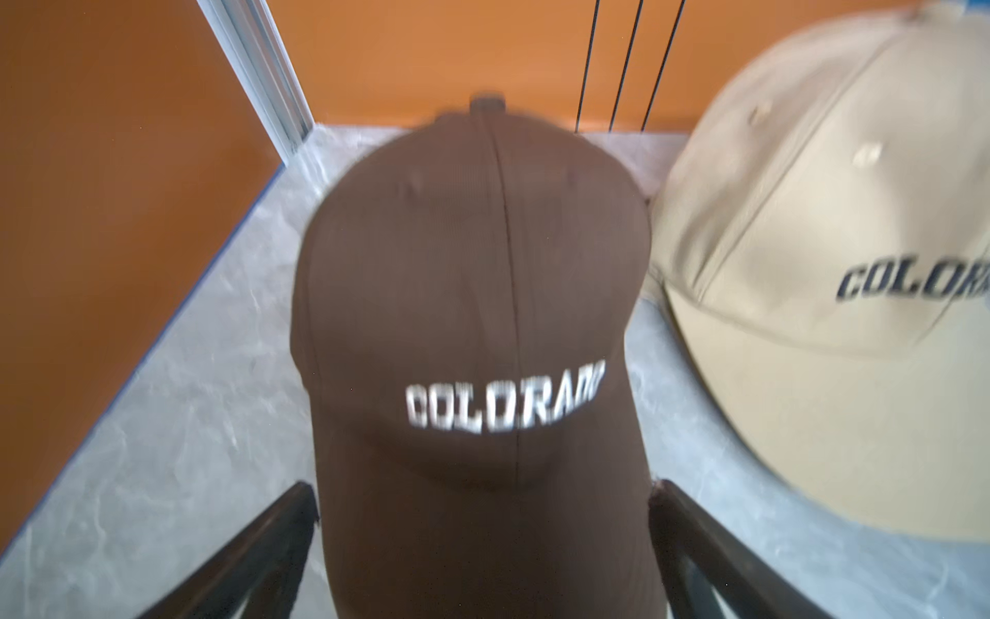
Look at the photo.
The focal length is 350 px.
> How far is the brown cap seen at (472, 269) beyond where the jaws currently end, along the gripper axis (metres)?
0.040 m
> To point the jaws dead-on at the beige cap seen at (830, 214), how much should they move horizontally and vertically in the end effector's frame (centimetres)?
right: 16.2 cm; up: 5.0 cm
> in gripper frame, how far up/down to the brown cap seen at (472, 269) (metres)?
up: 0.048 m
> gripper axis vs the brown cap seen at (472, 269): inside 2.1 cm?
no
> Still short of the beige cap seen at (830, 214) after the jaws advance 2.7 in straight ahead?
yes
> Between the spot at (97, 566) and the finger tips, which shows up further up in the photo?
the finger tips
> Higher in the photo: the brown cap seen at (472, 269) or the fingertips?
the brown cap seen at (472, 269)
